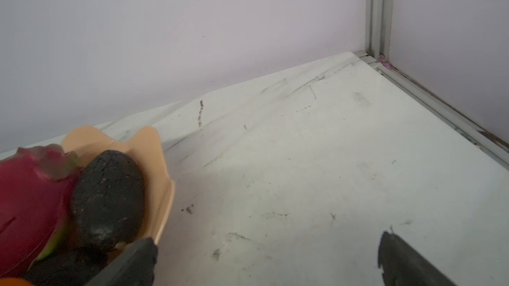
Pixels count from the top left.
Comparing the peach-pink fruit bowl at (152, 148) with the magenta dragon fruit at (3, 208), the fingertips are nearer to the peach-pink fruit bowl.
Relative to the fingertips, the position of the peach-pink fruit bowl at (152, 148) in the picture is higher.
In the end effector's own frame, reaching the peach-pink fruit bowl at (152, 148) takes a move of 10.9 cm left, 4.2 cm down and 12.9 cm forward.
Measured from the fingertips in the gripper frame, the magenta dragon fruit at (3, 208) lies 19.0 cm left, 4.5 cm down and 6.1 cm forward.
